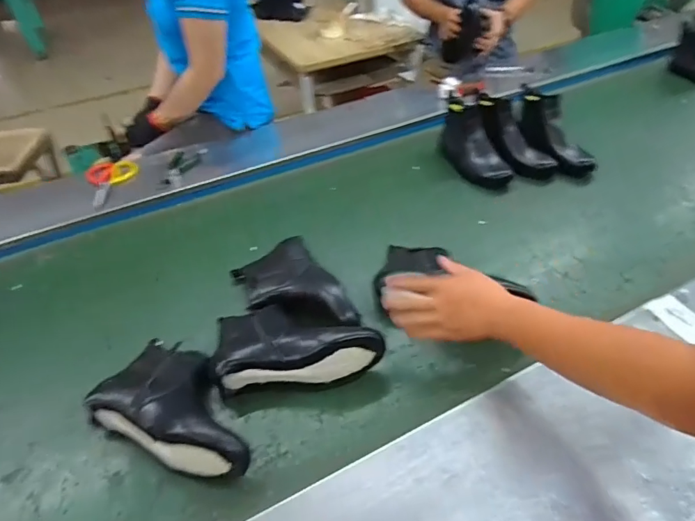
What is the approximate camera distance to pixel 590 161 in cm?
102.0

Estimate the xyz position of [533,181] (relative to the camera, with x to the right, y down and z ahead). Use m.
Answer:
(0.451, -0.192, 1.073)

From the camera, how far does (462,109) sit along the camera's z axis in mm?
1072

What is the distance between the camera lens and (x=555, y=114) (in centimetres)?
107.5

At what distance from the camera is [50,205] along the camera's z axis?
1262 millimetres

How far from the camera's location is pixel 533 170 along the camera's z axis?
108.6 cm

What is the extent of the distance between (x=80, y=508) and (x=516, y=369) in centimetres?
61.2

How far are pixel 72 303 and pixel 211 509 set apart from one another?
0.563m

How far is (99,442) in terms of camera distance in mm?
628

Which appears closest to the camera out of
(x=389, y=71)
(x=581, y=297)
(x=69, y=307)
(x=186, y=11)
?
(x=581, y=297)

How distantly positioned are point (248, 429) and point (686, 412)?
509 mm

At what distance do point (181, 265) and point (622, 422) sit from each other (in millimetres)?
837

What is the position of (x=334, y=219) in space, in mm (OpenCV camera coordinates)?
(-30, -95, 1032)

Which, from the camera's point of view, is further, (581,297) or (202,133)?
(202,133)

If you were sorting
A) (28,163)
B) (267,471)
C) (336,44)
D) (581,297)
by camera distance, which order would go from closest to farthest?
1. (267,471)
2. (581,297)
3. (28,163)
4. (336,44)

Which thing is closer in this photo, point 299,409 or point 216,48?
point 299,409

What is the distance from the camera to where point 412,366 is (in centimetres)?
68.9

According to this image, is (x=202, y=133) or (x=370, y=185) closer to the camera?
(x=370, y=185)

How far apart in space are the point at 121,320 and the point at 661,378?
3.078ft

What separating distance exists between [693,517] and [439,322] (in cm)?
35.1

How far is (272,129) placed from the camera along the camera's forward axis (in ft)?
4.228

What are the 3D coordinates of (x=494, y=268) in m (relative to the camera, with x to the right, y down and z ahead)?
(0.277, 0.015, 0.830)

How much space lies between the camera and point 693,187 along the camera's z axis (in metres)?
1.013
